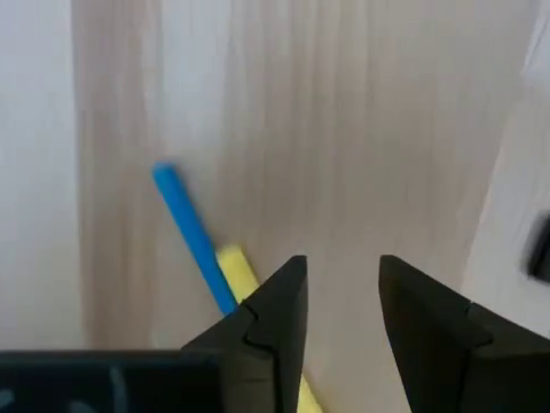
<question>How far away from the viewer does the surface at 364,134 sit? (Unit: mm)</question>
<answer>118 mm.</answer>
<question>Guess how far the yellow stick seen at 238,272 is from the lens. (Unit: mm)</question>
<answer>131 mm.</answer>
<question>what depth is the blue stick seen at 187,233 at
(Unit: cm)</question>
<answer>12.8 cm.</answer>
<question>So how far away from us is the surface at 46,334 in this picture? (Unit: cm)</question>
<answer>14.4 cm.</answer>
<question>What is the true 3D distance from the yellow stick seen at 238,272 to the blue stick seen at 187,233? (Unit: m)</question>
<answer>0.022 m.</answer>
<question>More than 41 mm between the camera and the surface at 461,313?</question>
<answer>Yes.</answer>
